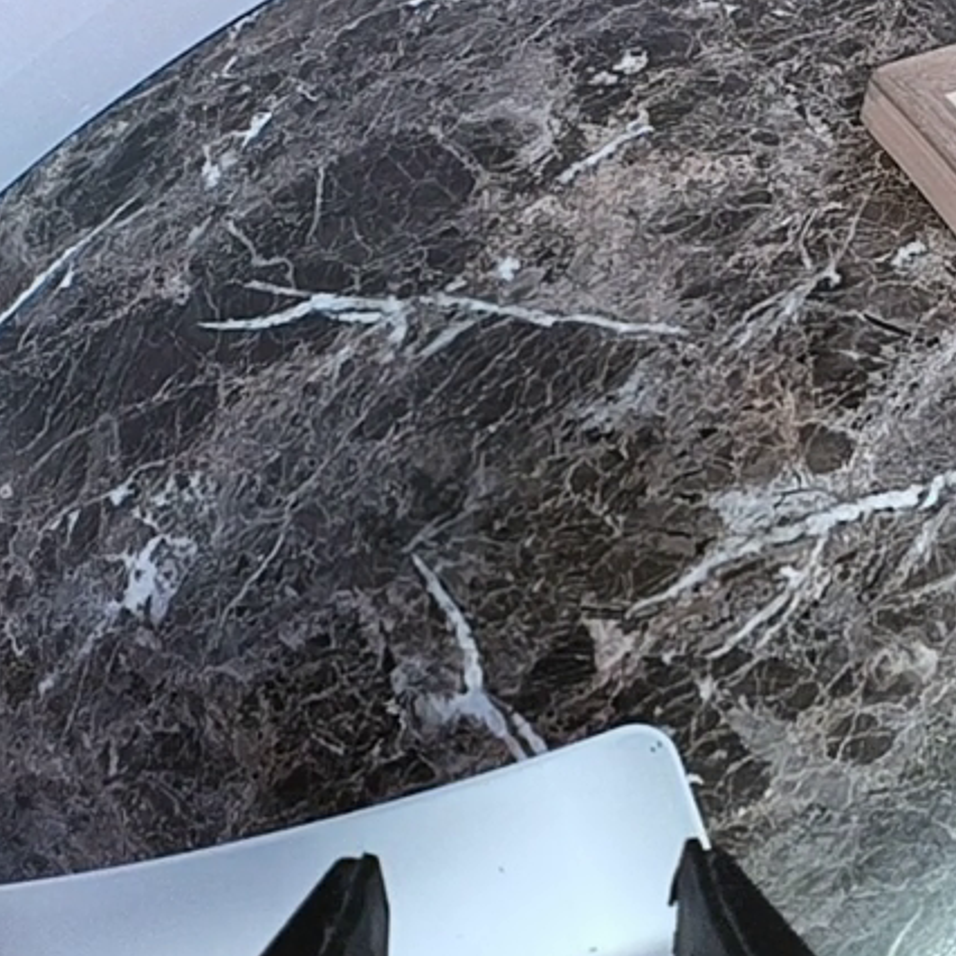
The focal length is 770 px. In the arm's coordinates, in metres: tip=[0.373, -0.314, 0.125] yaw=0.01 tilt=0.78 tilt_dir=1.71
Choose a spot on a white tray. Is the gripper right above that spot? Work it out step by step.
White tray: pixel (528, 871)
Where the gripper would land: (580, 819)
Error right in the image ≈ -0.014 m
Error up in the image ≈ -0.014 m
Image right, in the arm's axes = (cos(yaw), sin(yaw)) = (cos(0.01), sin(0.01)) = (1.000, 0.010)
Image up, in the arm's axes = (-sin(yaw), cos(yaw)) = (-0.010, 1.000)
Move = error right × image right + error up × image up = -0.014 × (1.000, 0.010) + (-0.014) × (-0.010, 1.000) = (-0.014, -0.014) m
Goal = tip + move = (0.373, -0.314) + (-0.014, -0.014) = (0.359, -0.328) m
Distance to move = √((-0.014)² + (-0.014)²) = 0.01980 m
Lined up (within 0.02 m)? 0.01980 < 0.02, so yes
